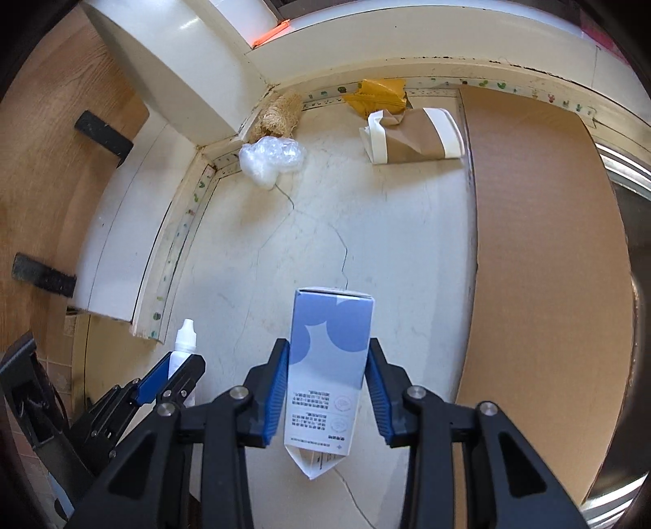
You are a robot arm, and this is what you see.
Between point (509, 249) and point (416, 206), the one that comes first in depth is point (509, 249).
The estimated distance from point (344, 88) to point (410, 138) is 15 cm.
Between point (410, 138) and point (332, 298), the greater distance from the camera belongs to point (410, 138).
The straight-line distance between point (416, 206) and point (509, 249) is 8 cm.
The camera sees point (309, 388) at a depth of 10 cm.
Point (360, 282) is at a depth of 18 cm.
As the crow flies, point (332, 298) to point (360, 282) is 8 cm.
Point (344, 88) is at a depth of 25 cm.
